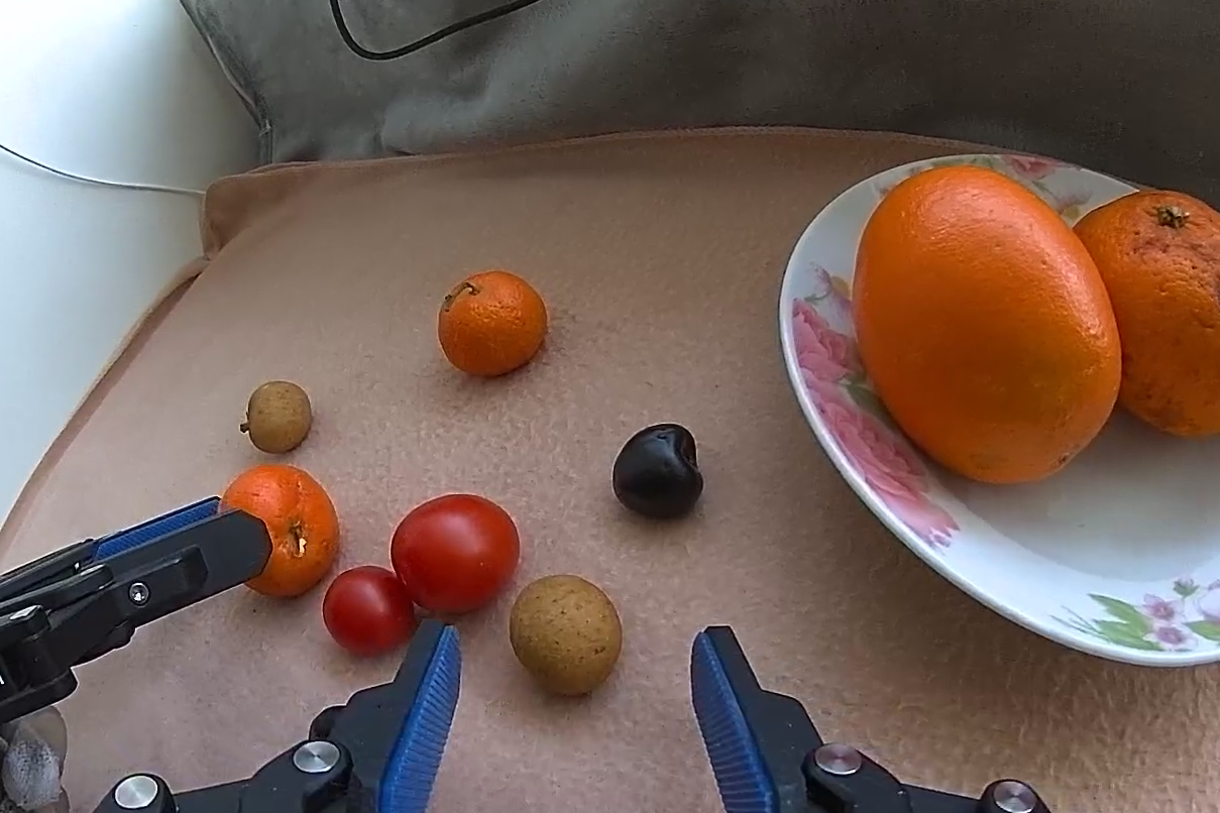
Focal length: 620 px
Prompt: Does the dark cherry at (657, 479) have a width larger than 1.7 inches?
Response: no

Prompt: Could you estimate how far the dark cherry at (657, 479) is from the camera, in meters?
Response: 0.153 meters

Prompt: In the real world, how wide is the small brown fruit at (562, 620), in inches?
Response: 1.1 inches

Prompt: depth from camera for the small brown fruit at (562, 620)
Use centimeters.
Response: 13.3 centimeters

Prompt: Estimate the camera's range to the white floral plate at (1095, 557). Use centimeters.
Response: 10.4 centimeters

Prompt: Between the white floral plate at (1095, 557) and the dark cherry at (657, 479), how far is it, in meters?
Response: 0.112 meters

